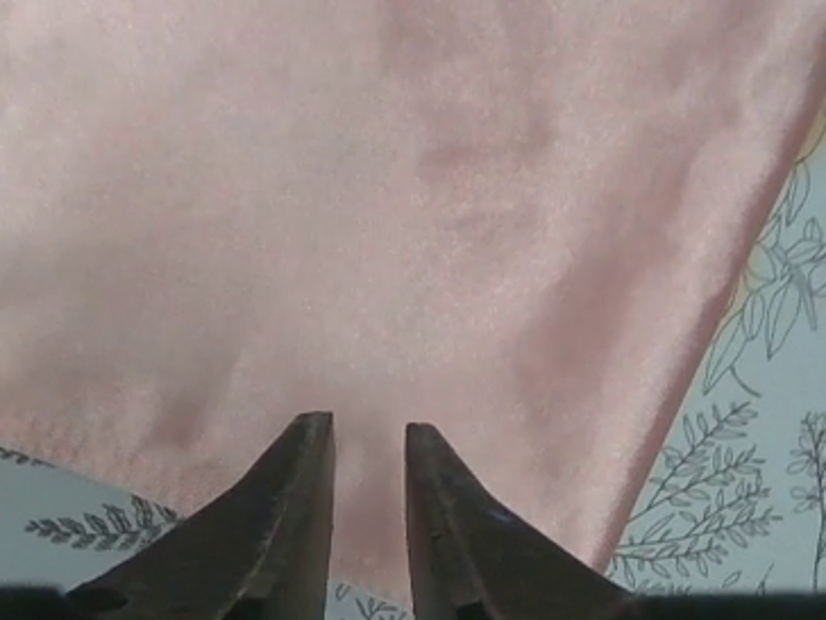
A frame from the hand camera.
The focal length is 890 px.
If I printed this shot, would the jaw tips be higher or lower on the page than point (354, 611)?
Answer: higher
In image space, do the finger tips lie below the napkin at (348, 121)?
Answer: yes
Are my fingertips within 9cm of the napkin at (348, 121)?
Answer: yes
